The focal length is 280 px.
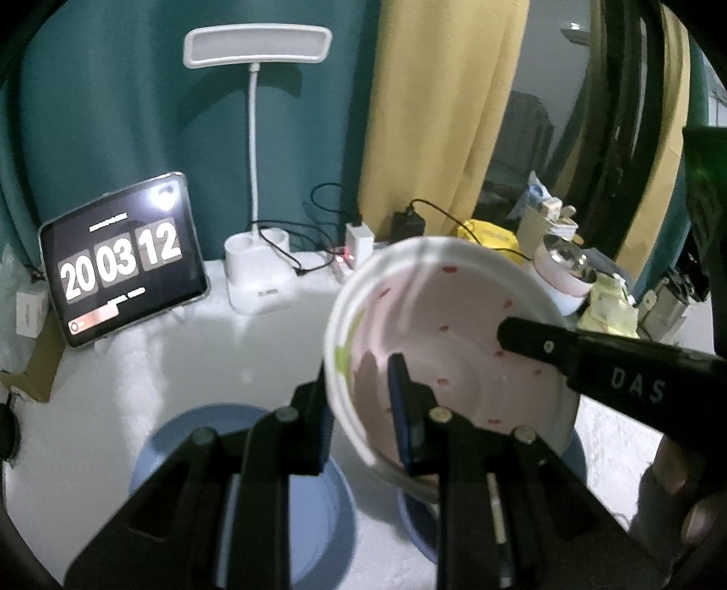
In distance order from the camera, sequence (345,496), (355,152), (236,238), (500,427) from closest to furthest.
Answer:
(500,427) → (345,496) → (236,238) → (355,152)

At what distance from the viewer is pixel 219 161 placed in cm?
30.6

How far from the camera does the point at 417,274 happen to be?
14.1 centimetres

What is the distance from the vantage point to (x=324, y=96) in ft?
1.028

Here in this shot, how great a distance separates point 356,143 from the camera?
0.399 m

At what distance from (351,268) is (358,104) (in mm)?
256

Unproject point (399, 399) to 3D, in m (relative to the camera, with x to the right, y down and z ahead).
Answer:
(0.013, 0.036, 0.088)

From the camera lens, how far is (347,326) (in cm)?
11.1

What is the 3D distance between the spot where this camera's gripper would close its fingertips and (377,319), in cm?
2.5

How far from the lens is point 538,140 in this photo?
84.3cm

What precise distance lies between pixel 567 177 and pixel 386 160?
111.8 centimetres

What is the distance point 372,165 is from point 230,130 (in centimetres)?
20.3

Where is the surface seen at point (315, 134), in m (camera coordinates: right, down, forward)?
(-0.065, -0.226, 0.348)

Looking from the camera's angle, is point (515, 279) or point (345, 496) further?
point (345, 496)

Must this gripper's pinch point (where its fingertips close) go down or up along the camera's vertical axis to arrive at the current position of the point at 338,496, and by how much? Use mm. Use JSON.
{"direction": "down", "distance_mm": 123}

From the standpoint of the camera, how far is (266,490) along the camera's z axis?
1.91 inches

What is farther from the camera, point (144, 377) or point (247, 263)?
point (247, 263)

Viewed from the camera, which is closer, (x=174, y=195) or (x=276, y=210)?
(x=174, y=195)

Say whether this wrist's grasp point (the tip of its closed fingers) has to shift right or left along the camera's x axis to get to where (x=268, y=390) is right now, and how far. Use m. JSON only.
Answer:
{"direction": "left", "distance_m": 0.097}

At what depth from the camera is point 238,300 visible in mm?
355

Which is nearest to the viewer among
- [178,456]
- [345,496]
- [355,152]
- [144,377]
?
[178,456]

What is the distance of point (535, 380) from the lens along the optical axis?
12.0 cm

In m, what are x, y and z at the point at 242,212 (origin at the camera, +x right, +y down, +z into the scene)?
(-0.171, -0.116, 0.365)

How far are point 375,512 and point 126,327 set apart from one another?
14.77 inches

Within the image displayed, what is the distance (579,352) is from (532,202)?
0.512 metres

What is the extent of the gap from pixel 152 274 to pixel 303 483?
311 mm

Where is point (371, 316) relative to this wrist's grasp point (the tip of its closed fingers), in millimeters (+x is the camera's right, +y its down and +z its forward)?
(5, -23, 5)
